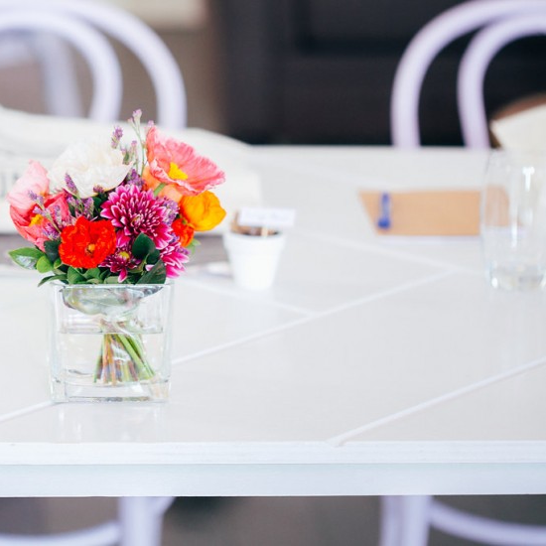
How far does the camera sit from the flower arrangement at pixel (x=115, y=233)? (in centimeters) 142.1 cm
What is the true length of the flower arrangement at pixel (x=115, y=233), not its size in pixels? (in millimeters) 221 mm
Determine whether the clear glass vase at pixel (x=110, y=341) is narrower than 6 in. yes
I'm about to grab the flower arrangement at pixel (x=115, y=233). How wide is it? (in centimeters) 15.0 cm
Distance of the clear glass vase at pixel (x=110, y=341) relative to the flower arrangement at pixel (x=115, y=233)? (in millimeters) 102 mm
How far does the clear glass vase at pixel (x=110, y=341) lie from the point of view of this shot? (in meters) 1.472 m
